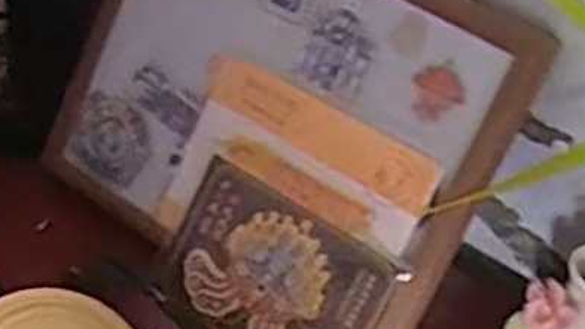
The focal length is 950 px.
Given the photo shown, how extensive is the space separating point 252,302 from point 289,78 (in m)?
0.138

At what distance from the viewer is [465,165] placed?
0.527 meters

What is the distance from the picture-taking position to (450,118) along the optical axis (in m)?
0.535

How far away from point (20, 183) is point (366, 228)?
0.798ft

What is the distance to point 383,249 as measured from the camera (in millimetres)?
546

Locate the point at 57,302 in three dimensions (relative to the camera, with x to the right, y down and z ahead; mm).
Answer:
(-121, 71, 486)

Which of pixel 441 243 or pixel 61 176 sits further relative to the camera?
pixel 61 176

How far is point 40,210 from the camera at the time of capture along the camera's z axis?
63.4 centimetres

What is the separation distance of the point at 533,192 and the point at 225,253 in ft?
0.669

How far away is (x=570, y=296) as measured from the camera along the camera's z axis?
21.10 inches

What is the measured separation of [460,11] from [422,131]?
75 millimetres

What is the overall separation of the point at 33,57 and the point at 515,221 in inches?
13.55

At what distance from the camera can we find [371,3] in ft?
1.843

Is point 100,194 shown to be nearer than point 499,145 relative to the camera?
No

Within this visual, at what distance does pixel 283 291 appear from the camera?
1.861 ft

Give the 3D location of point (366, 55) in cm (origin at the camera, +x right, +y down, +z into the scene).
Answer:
(4.4, -6.4, 55.7)

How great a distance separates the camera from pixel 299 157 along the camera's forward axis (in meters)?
0.575

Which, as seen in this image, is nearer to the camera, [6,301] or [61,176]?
[6,301]

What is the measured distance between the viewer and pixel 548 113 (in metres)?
0.557

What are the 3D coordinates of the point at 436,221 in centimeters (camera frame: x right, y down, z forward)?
(8.1, 3.2, 53.8)

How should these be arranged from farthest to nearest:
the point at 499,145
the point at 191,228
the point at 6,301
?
the point at 191,228 > the point at 499,145 > the point at 6,301

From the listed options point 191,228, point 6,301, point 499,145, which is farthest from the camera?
point 191,228

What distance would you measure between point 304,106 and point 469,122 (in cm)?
10.5
